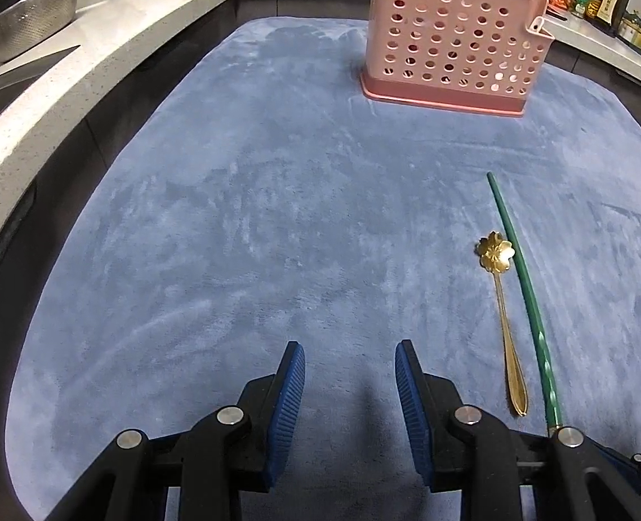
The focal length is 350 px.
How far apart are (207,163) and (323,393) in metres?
0.197

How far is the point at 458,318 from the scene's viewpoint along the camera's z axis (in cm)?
19.1

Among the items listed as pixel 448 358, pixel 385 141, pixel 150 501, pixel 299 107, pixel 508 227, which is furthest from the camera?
pixel 299 107

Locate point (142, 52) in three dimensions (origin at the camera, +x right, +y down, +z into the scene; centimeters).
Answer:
(-23.2, -26.1, 34.0)

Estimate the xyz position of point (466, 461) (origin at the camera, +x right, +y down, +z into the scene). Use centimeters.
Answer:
(3.2, 4.5, 6.4)

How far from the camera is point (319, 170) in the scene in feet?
0.842

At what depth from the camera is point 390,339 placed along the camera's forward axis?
0.185m

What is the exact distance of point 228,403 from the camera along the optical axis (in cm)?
16.5

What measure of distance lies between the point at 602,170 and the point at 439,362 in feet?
1.005

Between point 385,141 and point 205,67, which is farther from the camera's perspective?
point 205,67

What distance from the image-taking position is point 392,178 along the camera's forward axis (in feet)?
0.831

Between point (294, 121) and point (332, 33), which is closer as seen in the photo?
point (294, 121)

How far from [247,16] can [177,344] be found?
74.5 centimetres

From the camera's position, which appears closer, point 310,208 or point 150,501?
point 150,501

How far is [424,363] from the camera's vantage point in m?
0.177

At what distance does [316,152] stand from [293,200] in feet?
0.183

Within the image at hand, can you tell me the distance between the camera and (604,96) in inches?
15.91

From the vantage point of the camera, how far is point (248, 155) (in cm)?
26.8

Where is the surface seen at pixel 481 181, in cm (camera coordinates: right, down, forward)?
(13.0, -6.5, 25.5)

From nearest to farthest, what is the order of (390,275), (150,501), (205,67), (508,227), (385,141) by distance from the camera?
(150,501)
(390,275)
(508,227)
(385,141)
(205,67)

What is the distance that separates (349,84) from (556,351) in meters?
0.315

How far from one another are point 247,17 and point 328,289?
0.727 m

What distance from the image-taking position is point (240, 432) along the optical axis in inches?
2.97
